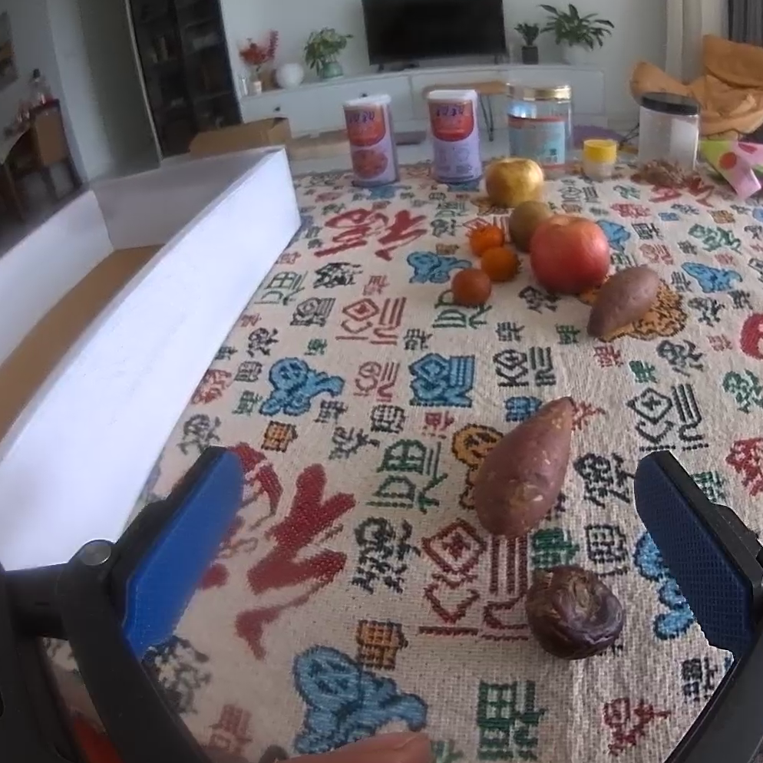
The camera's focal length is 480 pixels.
### Which of these is tinier in real life, the dark wrinkled round fruit at pixel (576,614) or the red apple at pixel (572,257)?
the dark wrinkled round fruit

### Using the dark wrinkled round fruit at pixel (576,614) as the origin, is the red apple up or down along the image's vertical axis?
up

### Against the dark wrinkled round fruit at pixel (576,614), is the red apple nearer to or farther from the camera? Reply closer or farther.
farther

### Would the dark wrinkled round fruit at pixel (576,614) need to be nudged right or left to be horizontally centred in the image?
left

### Assuming the camera doesn't move, which way should the red apple be pushed sideways so it sits in the horizontal centre of the image?
left

